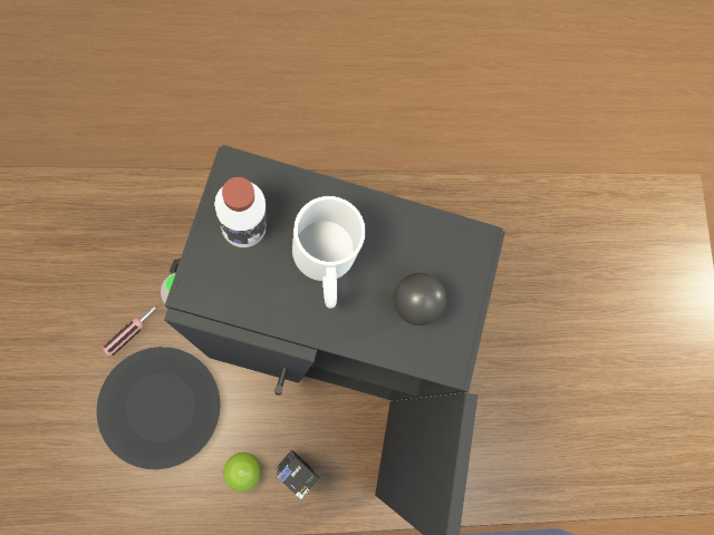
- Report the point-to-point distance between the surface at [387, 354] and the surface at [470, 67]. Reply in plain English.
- The distance is about 75.8 inches.
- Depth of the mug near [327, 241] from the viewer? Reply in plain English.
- Roughly 29.9 inches from the viewpoint.
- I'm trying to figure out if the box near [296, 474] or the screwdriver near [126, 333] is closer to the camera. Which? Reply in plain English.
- Should be the box.
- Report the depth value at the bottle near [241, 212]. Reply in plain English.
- I'd say 25.8 inches.
